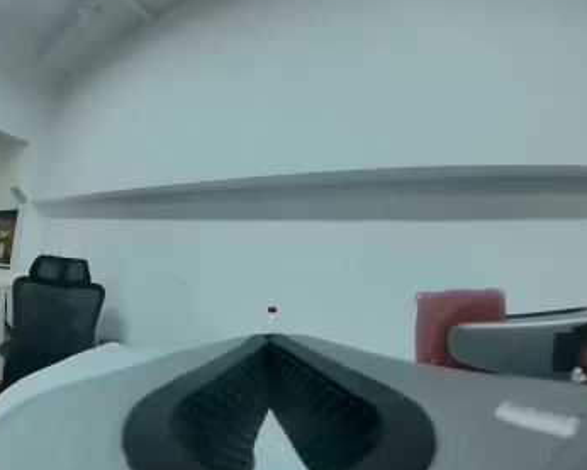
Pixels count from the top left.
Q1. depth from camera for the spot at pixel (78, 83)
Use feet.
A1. 6.3

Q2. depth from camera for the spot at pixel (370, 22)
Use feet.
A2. 3.2

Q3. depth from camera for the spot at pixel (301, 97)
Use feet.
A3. 3.4

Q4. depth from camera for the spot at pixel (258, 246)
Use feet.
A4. 3.8

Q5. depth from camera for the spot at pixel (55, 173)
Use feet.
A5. 5.7

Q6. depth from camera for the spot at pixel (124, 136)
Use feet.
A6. 4.6

